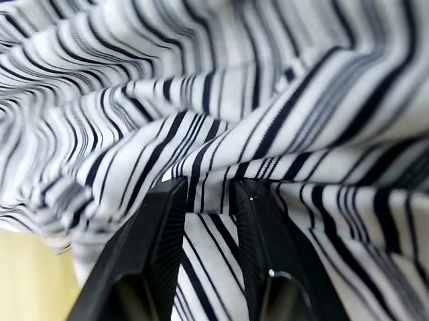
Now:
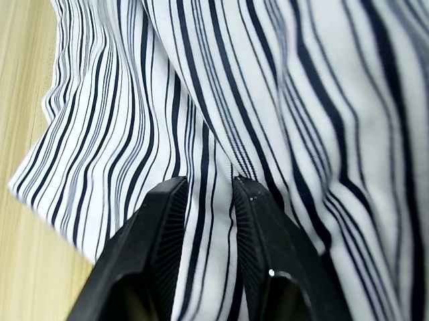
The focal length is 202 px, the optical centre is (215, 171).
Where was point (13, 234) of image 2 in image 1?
out of view
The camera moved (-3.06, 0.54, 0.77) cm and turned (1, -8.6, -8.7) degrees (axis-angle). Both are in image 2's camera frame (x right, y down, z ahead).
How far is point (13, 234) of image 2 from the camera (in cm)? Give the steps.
In image 1: out of view, so can't triangulate
Estimated depth: about 16.6 cm
